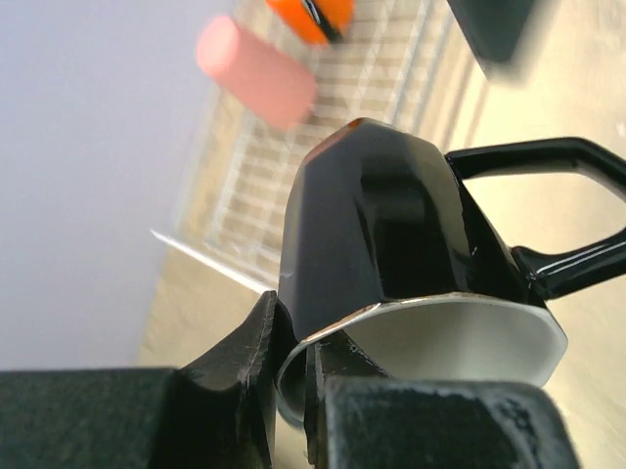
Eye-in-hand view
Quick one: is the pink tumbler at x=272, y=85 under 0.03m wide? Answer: no
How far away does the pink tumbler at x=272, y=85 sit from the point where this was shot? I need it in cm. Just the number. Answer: 43
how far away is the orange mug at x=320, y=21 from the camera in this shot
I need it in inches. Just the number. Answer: 17
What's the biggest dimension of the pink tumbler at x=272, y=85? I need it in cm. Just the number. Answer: 15
